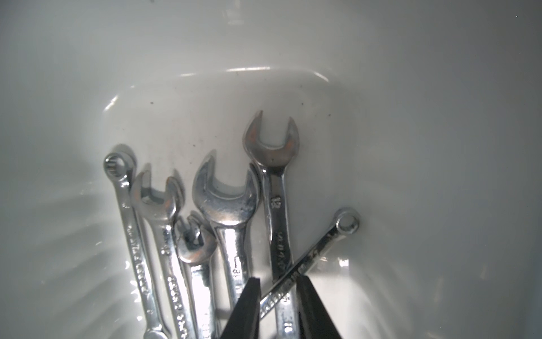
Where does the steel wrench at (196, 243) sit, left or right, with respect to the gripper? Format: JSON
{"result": "left"}
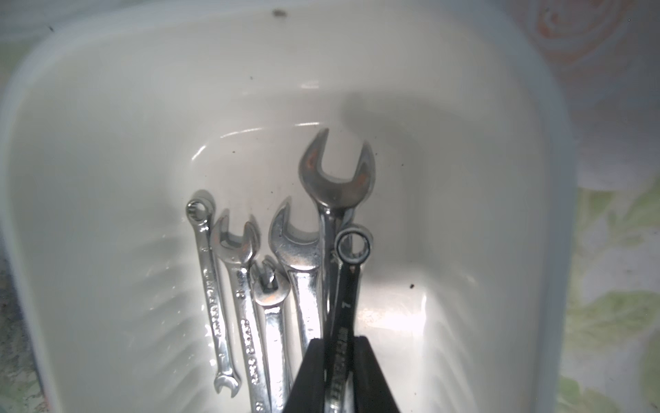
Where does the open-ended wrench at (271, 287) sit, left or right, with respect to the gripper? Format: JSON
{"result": "left"}
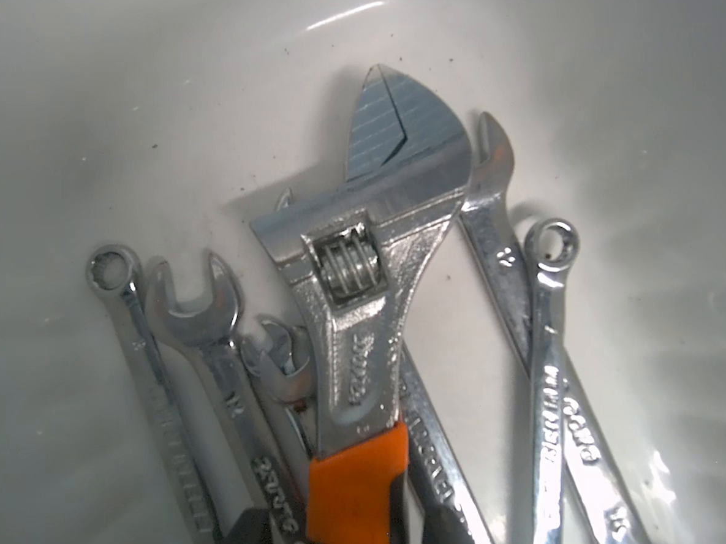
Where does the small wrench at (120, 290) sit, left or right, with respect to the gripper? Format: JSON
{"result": "left"}
